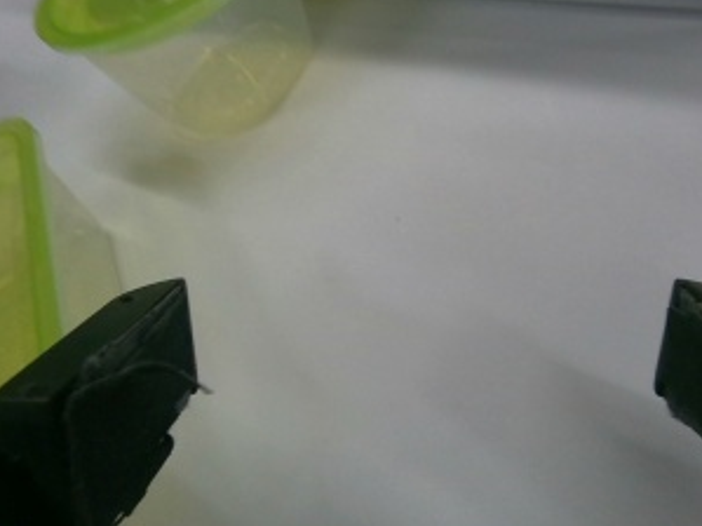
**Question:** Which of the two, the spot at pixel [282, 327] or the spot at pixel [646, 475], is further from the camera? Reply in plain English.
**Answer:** Between the spot at pixel [282, 327] and the spot at pixel [646, 475], the more distant from the lens is the spot at pixel [282, 327].

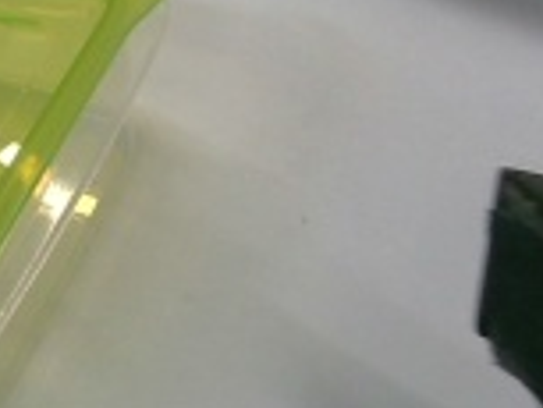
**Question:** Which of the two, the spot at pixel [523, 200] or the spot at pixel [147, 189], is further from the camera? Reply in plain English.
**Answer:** Between the spot at pixel [523, 200] and the spot at pixel [147, 189], the more distant from the lens is the spot at pixel [147, 189].

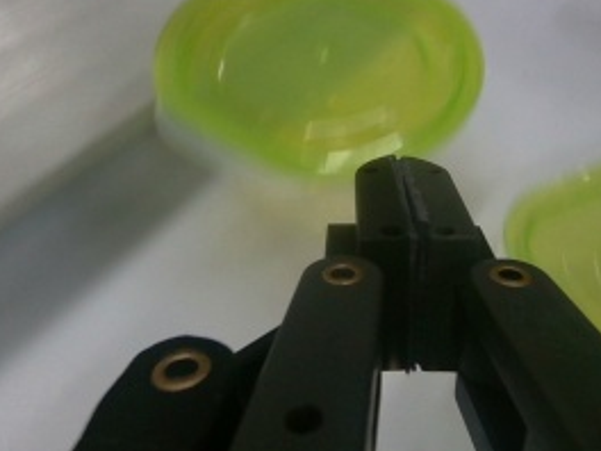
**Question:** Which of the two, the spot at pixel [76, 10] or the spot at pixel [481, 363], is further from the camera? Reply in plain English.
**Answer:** Between the spot at pixel [76, 10] and the spot at pixel [481, 363], the more distant from the lens is the spot at pixel [76, 10].

